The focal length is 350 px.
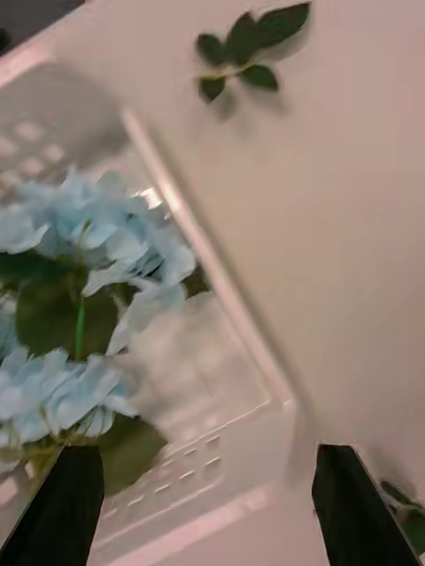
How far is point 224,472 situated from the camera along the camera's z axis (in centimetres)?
26.8

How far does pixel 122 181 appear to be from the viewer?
0.35 meters

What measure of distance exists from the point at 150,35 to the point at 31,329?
32.4cm

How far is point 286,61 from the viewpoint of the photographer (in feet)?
1.16

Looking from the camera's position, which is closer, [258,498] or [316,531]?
[258,498]

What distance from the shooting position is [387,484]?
0.34 m

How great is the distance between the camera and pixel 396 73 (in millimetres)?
344

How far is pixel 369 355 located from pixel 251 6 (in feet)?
1.24

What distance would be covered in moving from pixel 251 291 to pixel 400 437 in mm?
204

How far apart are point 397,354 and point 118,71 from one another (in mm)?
411

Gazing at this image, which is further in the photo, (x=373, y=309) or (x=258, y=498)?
(x=373, y=309)

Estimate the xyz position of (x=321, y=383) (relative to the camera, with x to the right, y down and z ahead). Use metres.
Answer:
(0.111, 0.100, 0.345)

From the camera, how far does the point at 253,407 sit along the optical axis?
1.130 feet

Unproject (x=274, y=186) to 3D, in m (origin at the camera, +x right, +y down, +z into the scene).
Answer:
(0.065, -0.099, 0.352)

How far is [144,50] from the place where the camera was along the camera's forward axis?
365 mm

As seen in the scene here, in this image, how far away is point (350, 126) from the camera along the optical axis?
1.137 ft

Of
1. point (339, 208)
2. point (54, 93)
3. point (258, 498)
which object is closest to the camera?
point (258, 498)

